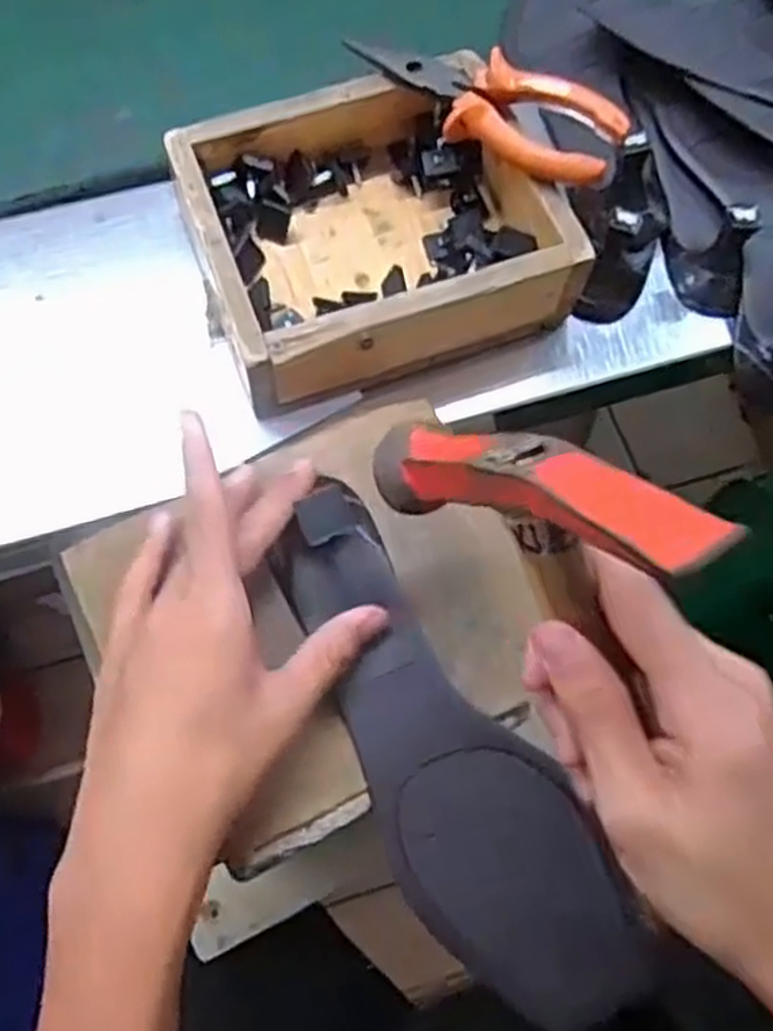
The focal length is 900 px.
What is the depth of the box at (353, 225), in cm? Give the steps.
Edge pixels: (207, 308), (568, 200)
Real size ≈ 19.9 cm
Size in pixels = √((568 - 207)² + (308 - 200)²) = 377 px
Distance from the camera = focal length · real size / size in pixels = 900 · 19.9 / 377 = 47.5 cm
